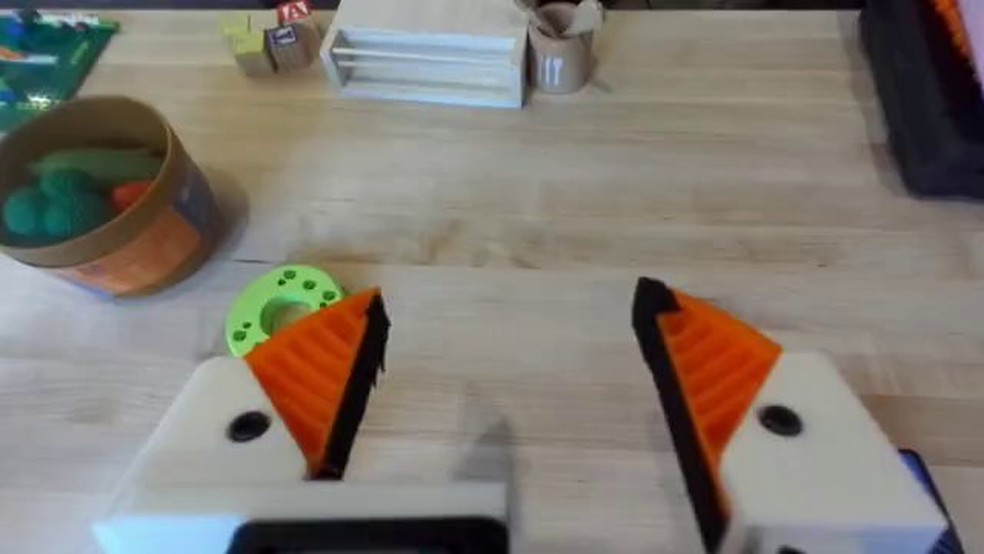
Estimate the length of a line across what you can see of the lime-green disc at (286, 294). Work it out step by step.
True size ≈ 8.3 cm
Edge pixels: (226, 330), (324, 273)
Size in pixels = √((324 - 226)² + (330 - 273)²) = 113 px
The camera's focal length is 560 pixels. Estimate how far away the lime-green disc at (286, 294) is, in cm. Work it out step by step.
Depth = focal length · true size / size in pixels = 560 · 8.3 / 113 = 41.1 cm
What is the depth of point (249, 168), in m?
0.521
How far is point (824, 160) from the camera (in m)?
0.505
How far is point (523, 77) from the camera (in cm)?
51.9
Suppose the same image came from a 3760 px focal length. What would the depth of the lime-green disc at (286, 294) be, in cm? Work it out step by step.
Depth = focal length · true size / size in pixels = 3760 · 8.3 / 113 = 276.2 cm
